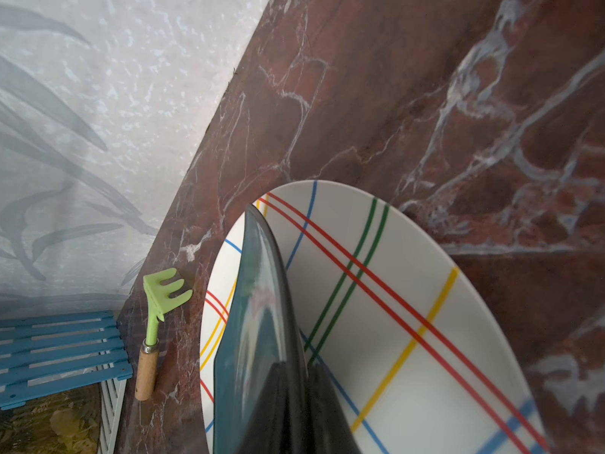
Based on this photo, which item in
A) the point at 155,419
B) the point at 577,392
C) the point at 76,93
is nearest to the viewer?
the point at 577,392

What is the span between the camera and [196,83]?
310 millimetres

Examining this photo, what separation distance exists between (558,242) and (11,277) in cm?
63.8

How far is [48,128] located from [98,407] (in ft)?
1.520

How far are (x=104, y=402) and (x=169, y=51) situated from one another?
21.76 inches

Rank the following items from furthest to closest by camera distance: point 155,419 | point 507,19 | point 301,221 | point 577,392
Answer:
point 155,419
point 301,221
point 507,19
point 577,392

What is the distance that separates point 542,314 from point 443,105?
0.319ft

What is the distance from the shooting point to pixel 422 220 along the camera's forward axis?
0.437 feet

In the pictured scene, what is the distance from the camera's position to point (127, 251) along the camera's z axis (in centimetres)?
45.1

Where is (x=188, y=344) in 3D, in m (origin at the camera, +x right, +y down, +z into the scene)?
(-0.134, 0.129, 0.294)

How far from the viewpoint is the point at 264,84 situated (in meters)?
0.243

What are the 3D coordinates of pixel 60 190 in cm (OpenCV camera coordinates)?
(-32.5, -4.5, 33.3)

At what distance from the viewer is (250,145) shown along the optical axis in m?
0.248

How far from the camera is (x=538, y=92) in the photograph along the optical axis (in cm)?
10.8

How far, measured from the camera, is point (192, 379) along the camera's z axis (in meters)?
0.280

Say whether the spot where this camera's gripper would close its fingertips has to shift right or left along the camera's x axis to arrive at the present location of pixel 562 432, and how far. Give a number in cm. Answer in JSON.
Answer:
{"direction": "right", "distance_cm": 9.5}

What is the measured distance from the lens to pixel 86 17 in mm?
234

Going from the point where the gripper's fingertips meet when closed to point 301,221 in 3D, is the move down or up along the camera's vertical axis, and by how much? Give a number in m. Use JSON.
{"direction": "up", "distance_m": 0.055}

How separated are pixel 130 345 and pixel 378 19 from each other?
1.818ft

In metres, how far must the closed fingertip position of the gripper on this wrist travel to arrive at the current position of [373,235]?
0.076

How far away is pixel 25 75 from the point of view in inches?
9.58

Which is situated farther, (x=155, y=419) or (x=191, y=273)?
(x=155, y=419)

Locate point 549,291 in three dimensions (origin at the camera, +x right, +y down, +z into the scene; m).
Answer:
(0.094, 0.023, 0.099)

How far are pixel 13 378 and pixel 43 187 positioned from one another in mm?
258

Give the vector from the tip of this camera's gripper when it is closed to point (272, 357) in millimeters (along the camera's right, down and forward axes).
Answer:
(-16, 21, 57)

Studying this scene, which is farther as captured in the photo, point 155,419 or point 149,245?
point 149,245

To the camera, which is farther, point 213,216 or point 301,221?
point 213,216
